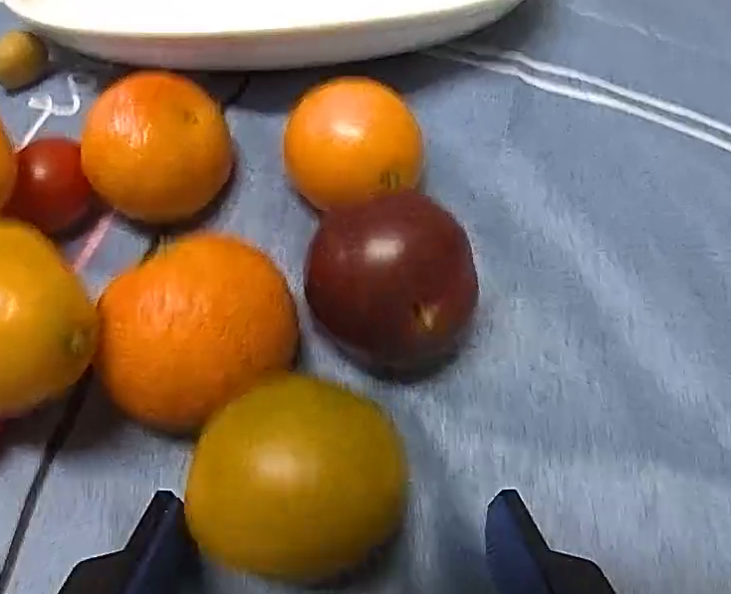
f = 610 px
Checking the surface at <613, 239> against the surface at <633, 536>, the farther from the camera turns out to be the surface at <613, 239>.
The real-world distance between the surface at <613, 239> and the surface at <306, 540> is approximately 5.0 inches.
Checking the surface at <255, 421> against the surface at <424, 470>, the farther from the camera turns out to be the surface at <424, 470>.
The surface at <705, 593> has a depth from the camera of 4.2 inches.
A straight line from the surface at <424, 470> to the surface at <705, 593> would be 2.8 inches long.
